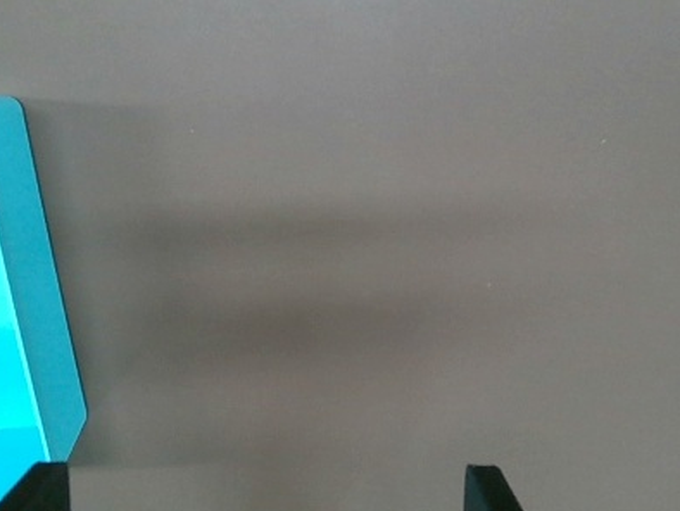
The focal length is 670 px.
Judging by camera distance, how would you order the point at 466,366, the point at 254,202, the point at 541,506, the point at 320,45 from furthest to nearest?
the point at 541,506 → the point at 466,366 → the point at 254,202 → the point at 320,45

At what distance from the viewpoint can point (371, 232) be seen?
1.889 ft

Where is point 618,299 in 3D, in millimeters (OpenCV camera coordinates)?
(245, 38, 600)

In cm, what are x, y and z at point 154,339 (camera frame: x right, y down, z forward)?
(-16.8, 7.5, 60.1)

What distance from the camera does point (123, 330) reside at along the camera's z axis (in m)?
0.597

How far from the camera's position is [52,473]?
14.2 cm

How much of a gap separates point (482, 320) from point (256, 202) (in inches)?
8.87

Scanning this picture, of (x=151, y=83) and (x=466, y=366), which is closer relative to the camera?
(x=151, y=83)

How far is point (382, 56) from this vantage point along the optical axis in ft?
1.746

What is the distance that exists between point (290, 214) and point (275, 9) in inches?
6.61

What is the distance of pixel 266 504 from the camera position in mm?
656

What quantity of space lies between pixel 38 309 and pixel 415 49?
369 mm

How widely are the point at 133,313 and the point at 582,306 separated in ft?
1.307

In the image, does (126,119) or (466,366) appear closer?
(126,119)

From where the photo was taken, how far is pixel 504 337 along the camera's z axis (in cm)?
60.9

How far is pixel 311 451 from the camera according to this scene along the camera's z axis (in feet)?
2.097

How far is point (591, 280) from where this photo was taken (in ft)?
1.949

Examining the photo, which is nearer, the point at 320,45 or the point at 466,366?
the point at 320,45

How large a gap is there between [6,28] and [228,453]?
0.421 m

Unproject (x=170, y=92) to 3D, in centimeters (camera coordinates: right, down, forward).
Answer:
(-13.9, -13.3, 53.6)

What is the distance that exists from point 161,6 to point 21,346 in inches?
11.16

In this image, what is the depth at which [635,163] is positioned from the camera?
0.564 metres

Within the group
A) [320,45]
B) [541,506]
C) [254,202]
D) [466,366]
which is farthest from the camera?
[541,506]
